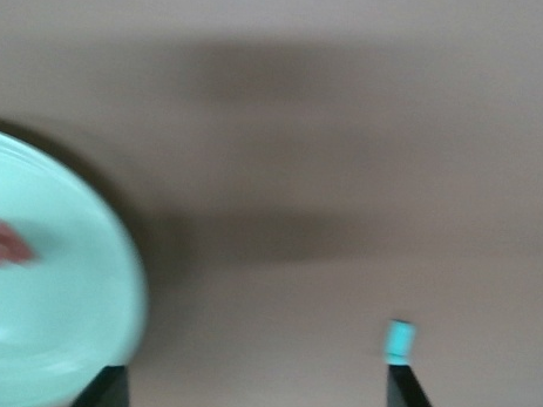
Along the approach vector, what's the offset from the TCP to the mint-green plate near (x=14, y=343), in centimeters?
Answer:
13.3 centimeters more.
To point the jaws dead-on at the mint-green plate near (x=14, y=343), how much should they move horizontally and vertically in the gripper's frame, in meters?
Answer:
It's 0.172 meters to the left and 0.042 meters down.
